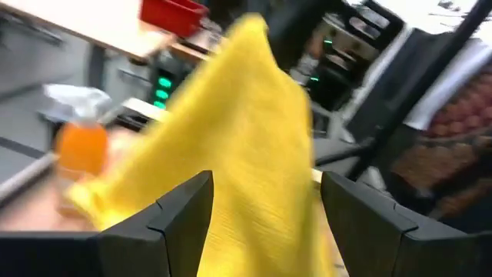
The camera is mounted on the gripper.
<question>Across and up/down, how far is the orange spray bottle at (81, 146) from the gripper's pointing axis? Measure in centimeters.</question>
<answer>28.6 centimeters to the left and 9.2 centimeters down</answer>
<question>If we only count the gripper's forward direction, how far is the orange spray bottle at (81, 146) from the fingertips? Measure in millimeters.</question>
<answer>281 millimeters</answer>
